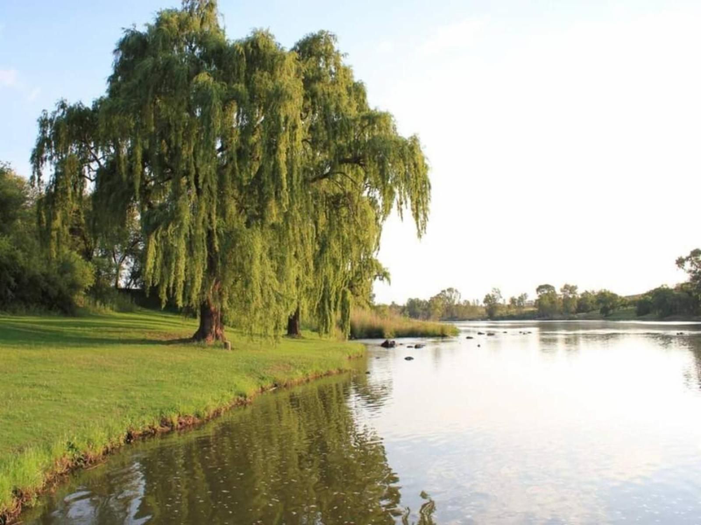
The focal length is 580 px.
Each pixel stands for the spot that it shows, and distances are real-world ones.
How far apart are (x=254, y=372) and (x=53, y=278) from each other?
20501mm

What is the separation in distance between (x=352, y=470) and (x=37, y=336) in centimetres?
1742

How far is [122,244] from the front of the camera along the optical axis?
2911 centimetres

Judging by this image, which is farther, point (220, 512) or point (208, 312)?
point (208, 312)

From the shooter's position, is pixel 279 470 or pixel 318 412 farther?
pixel 318 412

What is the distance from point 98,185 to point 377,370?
1322 centimetres

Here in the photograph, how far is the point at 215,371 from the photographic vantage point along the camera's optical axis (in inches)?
687

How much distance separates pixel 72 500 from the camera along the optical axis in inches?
319

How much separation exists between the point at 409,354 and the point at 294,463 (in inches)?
940

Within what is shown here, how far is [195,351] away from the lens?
68.2ft

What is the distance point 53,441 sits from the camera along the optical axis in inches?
372

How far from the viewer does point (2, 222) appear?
35219mm

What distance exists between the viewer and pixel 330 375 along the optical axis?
888 inches

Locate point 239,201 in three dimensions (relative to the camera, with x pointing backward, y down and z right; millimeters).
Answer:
(-21266, -2252, -4047)

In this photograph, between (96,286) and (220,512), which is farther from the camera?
(96,286)

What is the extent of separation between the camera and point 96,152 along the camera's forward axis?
72.7ft

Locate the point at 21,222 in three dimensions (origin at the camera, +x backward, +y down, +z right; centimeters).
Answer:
(-3519, -245, -1993)

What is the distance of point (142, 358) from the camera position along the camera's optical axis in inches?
727

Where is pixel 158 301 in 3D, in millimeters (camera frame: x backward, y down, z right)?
(-52031, 3510, -17197)

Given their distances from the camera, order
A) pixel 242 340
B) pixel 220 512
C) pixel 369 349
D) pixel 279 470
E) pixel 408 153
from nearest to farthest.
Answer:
pixel 220 512
pixel 279 470
pixel 408 153
pixel 242 340
pixel 369 349

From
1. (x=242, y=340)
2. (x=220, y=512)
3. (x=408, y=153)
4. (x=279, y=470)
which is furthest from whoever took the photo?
(x=242, y=340)

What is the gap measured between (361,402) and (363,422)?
2828 millimetres

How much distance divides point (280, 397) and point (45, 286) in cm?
2257
